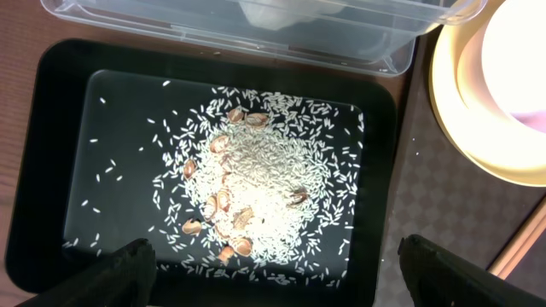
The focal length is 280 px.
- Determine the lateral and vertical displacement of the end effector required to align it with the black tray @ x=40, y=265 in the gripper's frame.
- 18.2 cm left, 10.0 cm down
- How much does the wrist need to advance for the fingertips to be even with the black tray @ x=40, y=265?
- 8.2 cm
